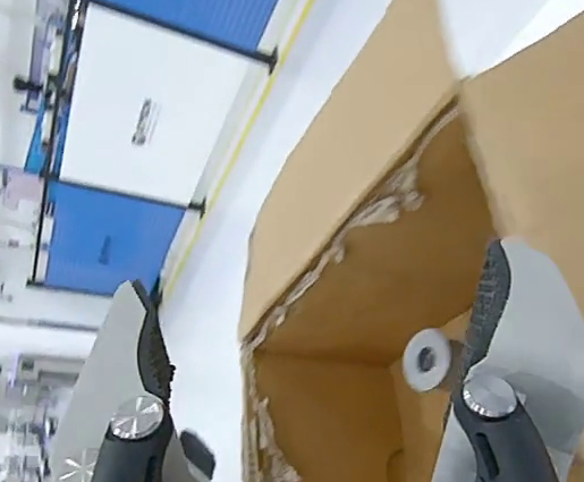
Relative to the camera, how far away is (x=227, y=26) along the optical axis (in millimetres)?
3161

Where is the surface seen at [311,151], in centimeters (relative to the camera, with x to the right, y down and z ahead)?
(1.0, -6.4, 41.6)

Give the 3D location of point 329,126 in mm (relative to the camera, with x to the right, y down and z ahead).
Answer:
(22, -78, 393)

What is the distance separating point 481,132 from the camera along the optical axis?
0.837 feet

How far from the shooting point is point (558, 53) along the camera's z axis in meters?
0.229

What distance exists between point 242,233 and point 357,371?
2.829m

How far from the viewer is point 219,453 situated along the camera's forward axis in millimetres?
3021

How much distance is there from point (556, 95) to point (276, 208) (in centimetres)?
27.2

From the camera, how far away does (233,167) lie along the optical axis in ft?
12.313

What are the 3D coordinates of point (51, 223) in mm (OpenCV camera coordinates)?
(-1817, -99, 4319)

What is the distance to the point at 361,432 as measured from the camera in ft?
1.579

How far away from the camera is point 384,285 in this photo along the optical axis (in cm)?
39.9

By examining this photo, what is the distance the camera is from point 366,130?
337 millimetres

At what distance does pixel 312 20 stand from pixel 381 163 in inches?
111.46

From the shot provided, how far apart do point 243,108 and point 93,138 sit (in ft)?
3.190

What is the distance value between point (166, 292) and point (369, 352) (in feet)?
15.202

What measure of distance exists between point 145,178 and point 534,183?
13.089ft

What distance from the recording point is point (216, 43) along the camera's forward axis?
3235 mm
